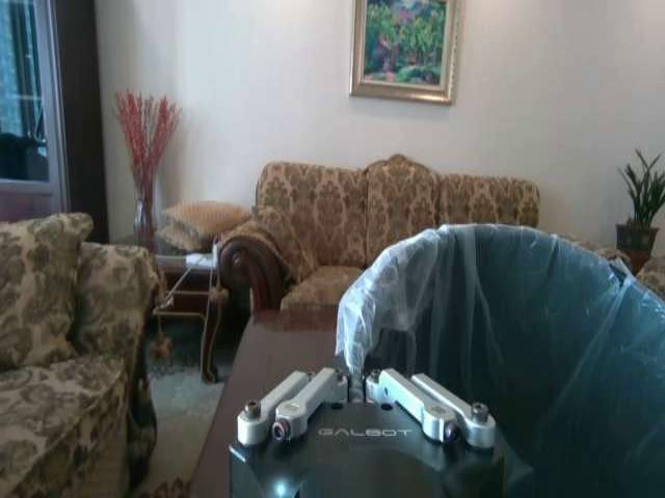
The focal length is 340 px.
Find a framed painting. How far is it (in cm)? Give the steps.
Pixel: (404, 49)
Edge pixels: (353, 48), (458, 52)
Span in the image = √((458 − 353)² + (52 − 48)²) = 105 px
Real span ≈ 81.2 cm
Depth = focal length × real span / span in the image = 340 × 81.2 / 105 = 262.9 cm
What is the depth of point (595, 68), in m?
2.719
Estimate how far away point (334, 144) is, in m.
2.636
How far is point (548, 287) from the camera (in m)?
0.298
